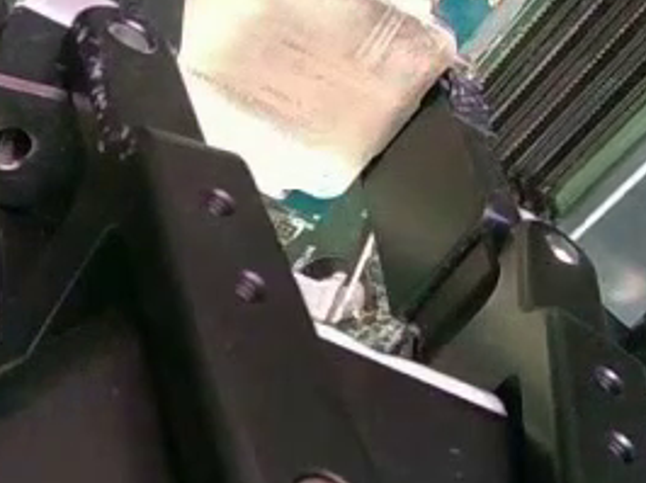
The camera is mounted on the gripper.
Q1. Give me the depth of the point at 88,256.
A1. Estimated at 9.2 cm.

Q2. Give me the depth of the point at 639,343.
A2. Around 11.8 cm.

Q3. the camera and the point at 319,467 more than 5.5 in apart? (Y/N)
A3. N

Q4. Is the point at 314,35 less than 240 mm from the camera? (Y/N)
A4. Y

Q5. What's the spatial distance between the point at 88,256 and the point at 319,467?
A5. That's roughly 3.6 cm.

